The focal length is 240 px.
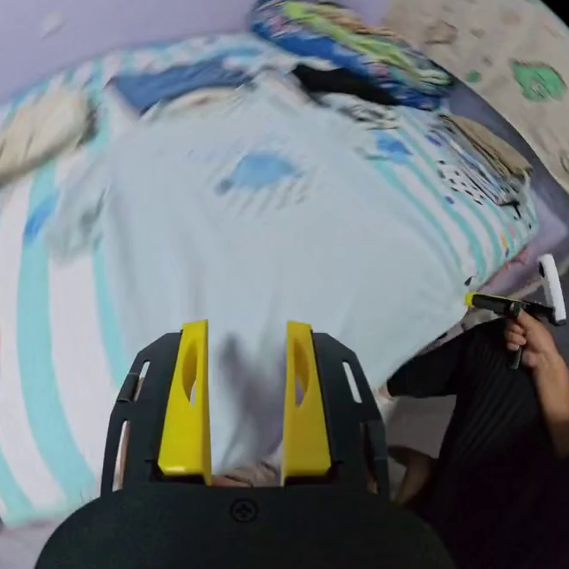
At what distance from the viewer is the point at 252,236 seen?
0.39 m

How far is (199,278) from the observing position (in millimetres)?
336

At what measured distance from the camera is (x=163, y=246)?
1.142ft

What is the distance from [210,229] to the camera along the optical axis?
1.240 feet

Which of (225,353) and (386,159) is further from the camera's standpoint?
(386,159)

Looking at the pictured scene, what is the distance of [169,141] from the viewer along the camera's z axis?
0.46 meters

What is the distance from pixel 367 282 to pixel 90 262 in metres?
0.45

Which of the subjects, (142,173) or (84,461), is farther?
(142,173)

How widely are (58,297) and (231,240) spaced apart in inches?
11.46

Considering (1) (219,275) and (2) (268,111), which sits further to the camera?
(2) (268,111)

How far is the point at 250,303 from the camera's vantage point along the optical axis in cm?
33.5

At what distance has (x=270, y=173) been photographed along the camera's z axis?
46.6cm

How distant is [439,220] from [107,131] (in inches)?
33.97

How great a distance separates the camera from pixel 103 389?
0.755 ft

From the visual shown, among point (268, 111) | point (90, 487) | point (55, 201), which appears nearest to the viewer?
point (90, 487)

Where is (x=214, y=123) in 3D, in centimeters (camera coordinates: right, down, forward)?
(-15.8, -40.7, 52.3)

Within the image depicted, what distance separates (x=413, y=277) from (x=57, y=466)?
0.65 metres

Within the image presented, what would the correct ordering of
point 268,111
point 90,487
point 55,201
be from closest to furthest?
point 90,487 → point 55,201 → point 268,111

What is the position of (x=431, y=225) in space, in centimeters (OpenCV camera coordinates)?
(35.2, -14.9, 52.5)

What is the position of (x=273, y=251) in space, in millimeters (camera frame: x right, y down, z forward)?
(-16, -53, 382)

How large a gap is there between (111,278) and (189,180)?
234mm

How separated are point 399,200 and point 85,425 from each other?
71.9 cm

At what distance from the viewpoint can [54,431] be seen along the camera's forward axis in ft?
0.59
